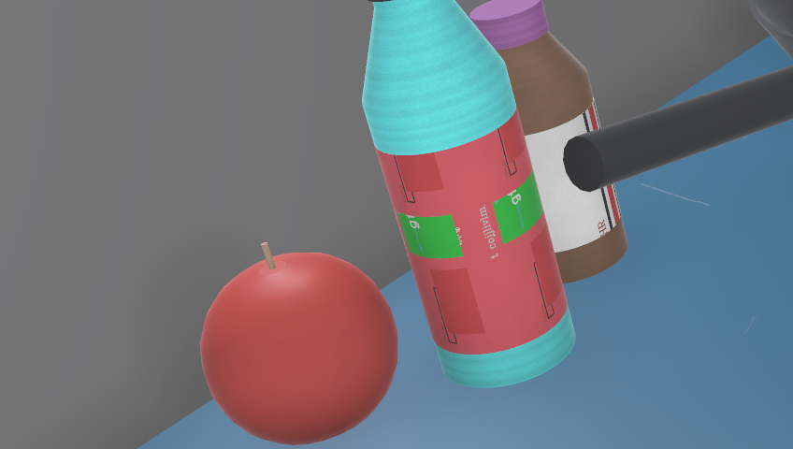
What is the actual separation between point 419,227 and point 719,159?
8.32 inches

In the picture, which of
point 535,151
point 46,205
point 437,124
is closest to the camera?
point 437,124

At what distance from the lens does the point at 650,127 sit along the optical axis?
571 mm

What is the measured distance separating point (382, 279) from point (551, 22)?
0.153 meters

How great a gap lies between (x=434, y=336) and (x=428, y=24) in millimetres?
125

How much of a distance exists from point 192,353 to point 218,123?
9.4cm

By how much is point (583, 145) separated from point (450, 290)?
0.247ft

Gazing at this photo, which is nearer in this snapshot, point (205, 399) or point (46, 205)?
point (46, 205)

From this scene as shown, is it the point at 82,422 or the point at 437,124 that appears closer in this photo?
the point at 437,124

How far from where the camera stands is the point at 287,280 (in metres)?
0.535

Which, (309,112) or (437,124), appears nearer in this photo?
(437,124)

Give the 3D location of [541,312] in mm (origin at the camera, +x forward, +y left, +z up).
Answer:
(554, -54, -33)

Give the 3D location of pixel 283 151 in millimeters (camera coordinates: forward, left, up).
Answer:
(622, 47, 31)

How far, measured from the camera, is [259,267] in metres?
0.551

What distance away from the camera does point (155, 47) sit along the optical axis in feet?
1.889

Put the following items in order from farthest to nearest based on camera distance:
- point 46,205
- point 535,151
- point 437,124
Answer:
point 535,151
point 46,205
point 437,124

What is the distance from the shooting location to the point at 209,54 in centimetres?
59.2

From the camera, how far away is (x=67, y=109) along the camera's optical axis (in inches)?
21.86

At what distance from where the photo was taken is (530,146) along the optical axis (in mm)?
598

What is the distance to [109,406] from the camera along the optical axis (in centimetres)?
58.4

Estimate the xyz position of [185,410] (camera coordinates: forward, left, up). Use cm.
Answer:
(60.7, 8.6, -7.6)

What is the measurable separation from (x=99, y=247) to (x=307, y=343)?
102 millimetres

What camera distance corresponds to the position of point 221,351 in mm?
533
